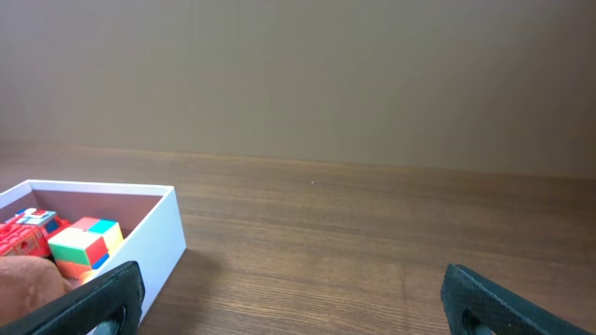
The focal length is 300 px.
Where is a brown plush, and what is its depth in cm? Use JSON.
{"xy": [33, 284], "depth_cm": 24.8}
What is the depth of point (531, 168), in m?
0.572
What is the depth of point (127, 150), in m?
0.687
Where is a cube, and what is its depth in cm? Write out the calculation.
Pixel: (77, 246)
Opposite edges: (75, 262), (81, 230)
Apparent size = sqrt((81 - 75)^2 + (262 - 230)^2) = 33 px
Physical size ≈ 3.4 cm
Depth = focal length * physical size / apparent size = 300 * 3.4 / 33 = 30.9 cm
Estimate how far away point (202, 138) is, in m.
0.667
